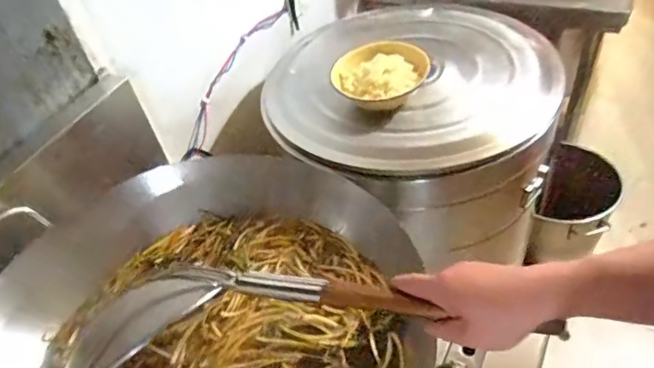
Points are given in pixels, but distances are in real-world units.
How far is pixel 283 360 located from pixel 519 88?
0.74m

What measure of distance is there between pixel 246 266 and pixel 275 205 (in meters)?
0.12

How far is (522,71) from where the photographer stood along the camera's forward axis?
105.2cm

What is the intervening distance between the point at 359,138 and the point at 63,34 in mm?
518

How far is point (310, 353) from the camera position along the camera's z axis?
0.63 metres

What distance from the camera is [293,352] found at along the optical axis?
0.63 meters

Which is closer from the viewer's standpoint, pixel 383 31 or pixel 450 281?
pixel 450 281

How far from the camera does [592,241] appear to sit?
1473 mm

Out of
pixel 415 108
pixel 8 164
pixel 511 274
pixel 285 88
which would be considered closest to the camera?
pixel 511 274

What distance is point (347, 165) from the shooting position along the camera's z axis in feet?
2.98

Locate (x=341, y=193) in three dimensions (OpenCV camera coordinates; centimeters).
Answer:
(2.3, 1.6, 79.3)

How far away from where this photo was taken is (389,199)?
0.94m

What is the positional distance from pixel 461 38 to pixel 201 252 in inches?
29.90

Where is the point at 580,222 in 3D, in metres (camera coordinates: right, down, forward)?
(0.731, 0.112, 1.443)

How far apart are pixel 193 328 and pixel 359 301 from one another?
27.4 centimetres

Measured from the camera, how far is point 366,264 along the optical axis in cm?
71.9

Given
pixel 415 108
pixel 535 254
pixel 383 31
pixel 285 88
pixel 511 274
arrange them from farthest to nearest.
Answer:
pixel 535 254
pixel 383 31
pixel 285 88
pixel 415 108
pixel 511 274

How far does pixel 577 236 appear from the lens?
1467mm

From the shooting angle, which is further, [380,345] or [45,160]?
[45,160]

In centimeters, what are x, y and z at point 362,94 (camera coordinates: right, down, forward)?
(6.8, -16.7, 96.7)

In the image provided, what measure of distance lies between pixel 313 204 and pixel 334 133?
21.8 cm

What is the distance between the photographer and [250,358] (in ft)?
2.07
